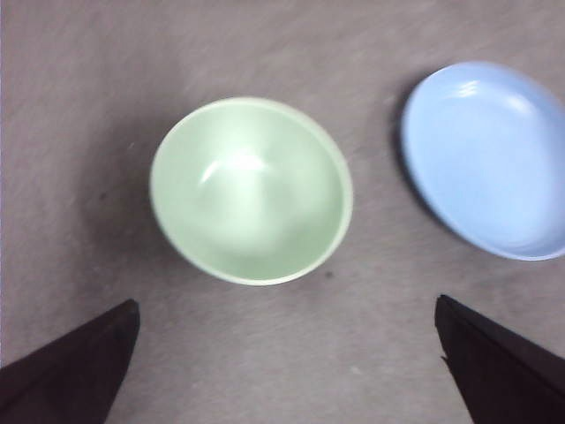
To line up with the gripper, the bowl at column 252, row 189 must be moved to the right in this image.
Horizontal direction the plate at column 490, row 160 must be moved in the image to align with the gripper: left.
